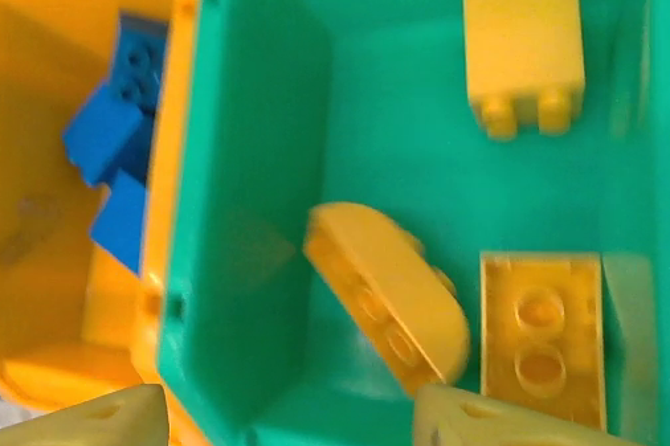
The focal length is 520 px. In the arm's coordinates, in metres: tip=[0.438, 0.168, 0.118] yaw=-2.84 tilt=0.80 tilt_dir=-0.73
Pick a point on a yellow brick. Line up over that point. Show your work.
Yellow brick: at (521, 11)
Spot straight below the gripper: (405, 376)
Gap right in the image ~ 0.043 m
Gap up in the image ~ 0.106 m
Image right, in the arm's axes = (cos(yaw), sin(yaw)) = (cos(-2.84), sin(-2.84)) = (-0.955, -0.297)
Image up, in the arm's axes = (-sin(yaw), cos(yaw)) = (0.297, -0.955)
Move = gap right * image right + gap up * image up = 0.043 * (-0.955, -0.297) + 0.106 * (0.297, -0.955) = (-0.010, -0.114) m
Target = tip + move = (0.438, 0.168) + (-0.010, -0.114) = (0.428, 0.054) m
Distance to move = sqrt((-0.010)**2 + (-0.114)**2) = 0.114 m
Lined up to begin with (within 0.02 m)? 0.114 >= 0.02, so no
